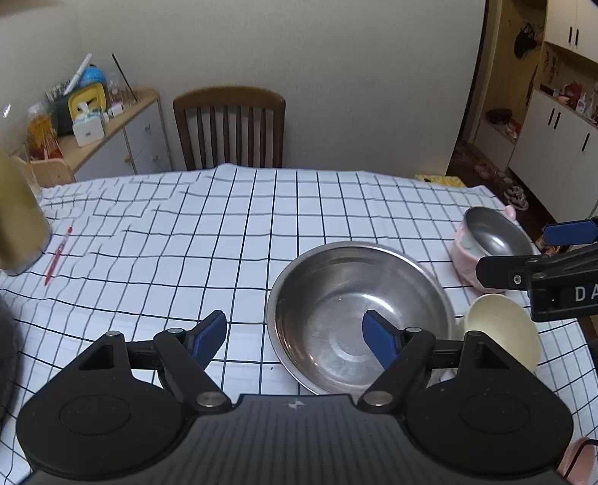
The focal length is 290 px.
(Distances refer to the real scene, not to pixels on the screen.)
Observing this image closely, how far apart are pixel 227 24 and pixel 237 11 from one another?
0.060 meters

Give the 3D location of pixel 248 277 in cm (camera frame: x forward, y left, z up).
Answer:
(35.7, 6.4, -4.4)

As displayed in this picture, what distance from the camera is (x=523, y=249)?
32.8 cm

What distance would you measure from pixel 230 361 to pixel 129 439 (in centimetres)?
25.3

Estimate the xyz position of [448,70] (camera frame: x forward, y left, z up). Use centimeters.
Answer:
(88.9, -61.2, 70.6)

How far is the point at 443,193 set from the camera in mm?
520

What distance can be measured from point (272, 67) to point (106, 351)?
43.04 inches

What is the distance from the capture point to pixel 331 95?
1.005 m

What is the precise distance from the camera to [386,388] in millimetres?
63

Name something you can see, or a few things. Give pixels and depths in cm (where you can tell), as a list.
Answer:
- smaller steel bowl (493, 241): 37.0 cm
- cream bowl (500, 328): 28.1 cm
- red pen (58, 255): 35.7 cm
- wooden chair (230, 126): 106.5 cm
- gold thermos (16, 218)
- large steel bowl (358, 317)

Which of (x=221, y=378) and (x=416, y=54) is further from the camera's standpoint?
(x=416, y=54)

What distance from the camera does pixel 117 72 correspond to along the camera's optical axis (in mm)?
826

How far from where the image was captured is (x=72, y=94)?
613 mm

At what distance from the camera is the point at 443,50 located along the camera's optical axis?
32.68 inches

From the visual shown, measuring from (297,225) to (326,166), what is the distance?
87.3cm

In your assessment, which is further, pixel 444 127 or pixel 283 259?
pixel 444 127

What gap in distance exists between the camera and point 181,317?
30.7 centimetres

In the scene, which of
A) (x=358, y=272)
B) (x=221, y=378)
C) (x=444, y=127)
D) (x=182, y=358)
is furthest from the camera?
(x=444, y=127)
